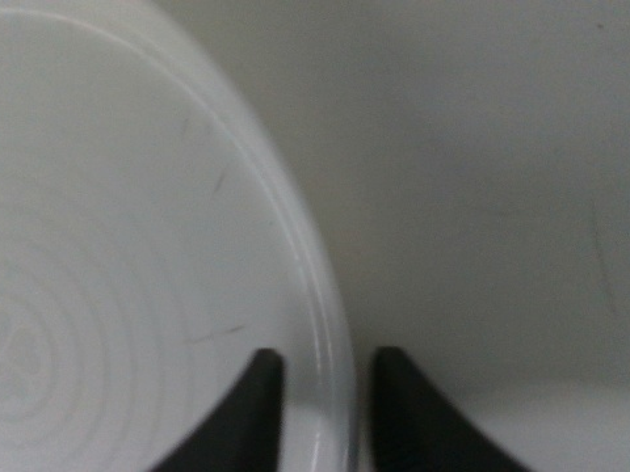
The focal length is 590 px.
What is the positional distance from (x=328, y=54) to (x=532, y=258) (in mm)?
56

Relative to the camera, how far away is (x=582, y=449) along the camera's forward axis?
11.3 cm

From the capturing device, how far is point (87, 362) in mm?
143

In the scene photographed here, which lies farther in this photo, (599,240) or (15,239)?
(15,239)

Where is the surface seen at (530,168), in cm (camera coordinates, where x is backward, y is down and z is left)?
(-11.1, -1.2, -3.9)

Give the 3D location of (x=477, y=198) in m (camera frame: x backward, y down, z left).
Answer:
(-0.114, -0.007, -0.031)

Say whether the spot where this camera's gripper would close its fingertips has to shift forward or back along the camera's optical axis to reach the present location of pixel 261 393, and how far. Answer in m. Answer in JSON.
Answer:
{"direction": "back", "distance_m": 0.023}

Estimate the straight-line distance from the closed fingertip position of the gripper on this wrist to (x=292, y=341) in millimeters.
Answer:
16

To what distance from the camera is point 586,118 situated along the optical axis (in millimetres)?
108

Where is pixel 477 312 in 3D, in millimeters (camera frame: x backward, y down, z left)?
(-116, 15, -31)

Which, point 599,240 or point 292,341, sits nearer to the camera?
point 599,240

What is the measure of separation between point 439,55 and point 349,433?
3.13 inches

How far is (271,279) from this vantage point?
13.1 centimetres

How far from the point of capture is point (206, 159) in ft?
0.434

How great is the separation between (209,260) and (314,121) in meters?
0.040

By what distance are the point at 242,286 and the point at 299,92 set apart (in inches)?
1.74

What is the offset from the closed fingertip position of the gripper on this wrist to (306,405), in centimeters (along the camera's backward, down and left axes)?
(-1.0, 0.4, 0.4)

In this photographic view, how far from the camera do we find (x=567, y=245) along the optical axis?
11.0 cm

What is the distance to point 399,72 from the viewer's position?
4.59 inches

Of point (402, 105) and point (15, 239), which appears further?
point (15, 239)

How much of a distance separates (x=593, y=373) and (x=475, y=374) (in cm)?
2.1

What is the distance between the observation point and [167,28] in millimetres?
132

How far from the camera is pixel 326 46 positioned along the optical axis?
12.0cm

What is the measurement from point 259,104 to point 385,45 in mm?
29

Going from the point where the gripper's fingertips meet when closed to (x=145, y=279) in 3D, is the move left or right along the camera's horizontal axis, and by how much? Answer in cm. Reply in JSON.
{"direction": "left", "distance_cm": 4.2}
